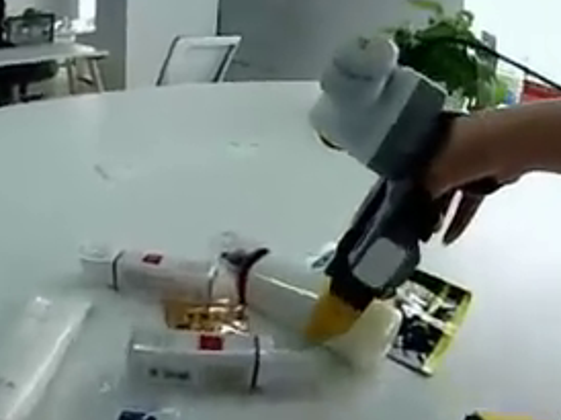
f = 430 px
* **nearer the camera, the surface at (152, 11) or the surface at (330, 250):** the surface at (330, 250)
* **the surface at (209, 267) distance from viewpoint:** 34.7 centimeters
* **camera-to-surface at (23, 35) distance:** 307.9 centimeters
